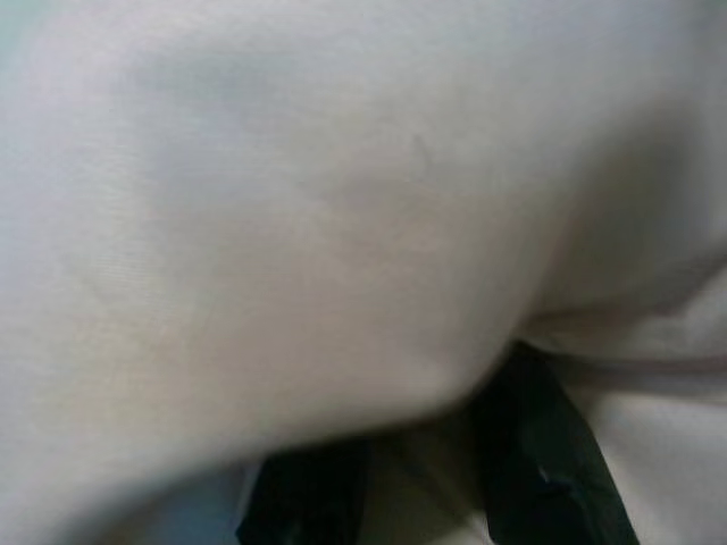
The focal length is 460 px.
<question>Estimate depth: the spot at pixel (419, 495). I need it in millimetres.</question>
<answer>about 78 mm</answer>
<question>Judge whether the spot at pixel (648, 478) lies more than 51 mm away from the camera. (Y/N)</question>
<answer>Y</answer>
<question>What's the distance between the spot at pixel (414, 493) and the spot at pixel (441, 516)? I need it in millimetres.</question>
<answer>about 6 mm</answer>
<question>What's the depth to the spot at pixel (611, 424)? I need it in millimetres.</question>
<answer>about 76 mm</answer>
